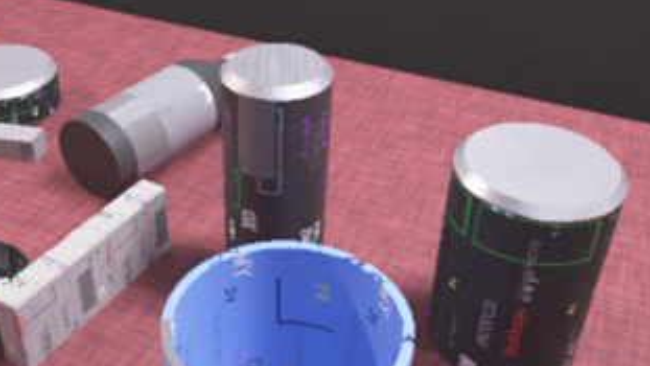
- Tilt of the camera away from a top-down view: 55°
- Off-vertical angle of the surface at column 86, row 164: 0°
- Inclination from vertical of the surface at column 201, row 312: 2°
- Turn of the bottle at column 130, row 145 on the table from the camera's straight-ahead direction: 31°
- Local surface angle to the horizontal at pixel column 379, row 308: 89°
